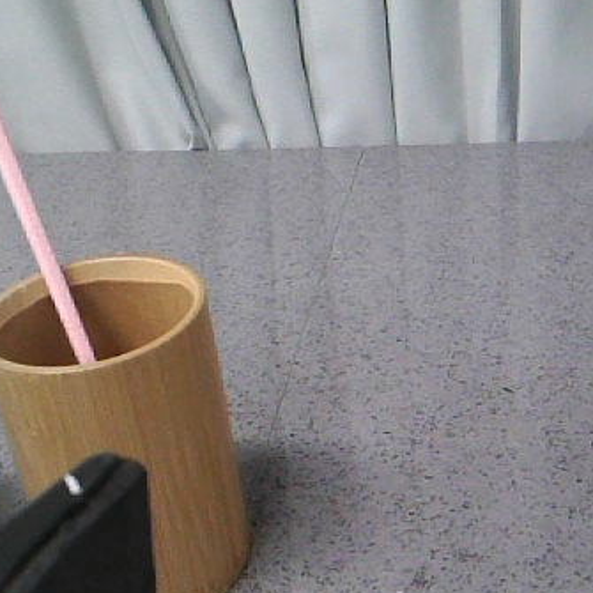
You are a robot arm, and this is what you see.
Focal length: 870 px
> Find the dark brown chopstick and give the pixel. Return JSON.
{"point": null}
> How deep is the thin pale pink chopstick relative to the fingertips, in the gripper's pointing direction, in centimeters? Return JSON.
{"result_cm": 23.2}
